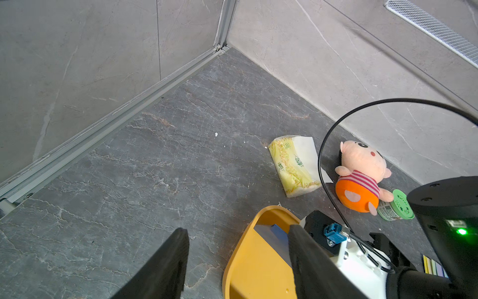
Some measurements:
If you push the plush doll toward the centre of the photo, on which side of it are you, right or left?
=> right
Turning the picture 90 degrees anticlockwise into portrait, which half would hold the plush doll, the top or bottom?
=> top
